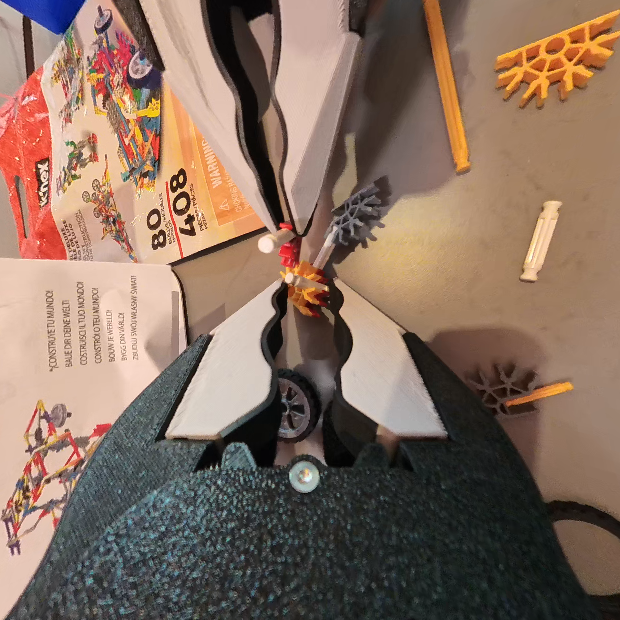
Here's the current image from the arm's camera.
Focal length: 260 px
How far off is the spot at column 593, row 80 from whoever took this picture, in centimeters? 10.5cm
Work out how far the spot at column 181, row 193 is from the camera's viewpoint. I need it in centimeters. 18.8cm
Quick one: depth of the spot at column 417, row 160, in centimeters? 13.3cm
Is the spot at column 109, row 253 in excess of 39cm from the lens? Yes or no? no
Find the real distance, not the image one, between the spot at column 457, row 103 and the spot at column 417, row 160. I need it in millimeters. 27mm
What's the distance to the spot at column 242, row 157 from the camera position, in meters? 0.095m
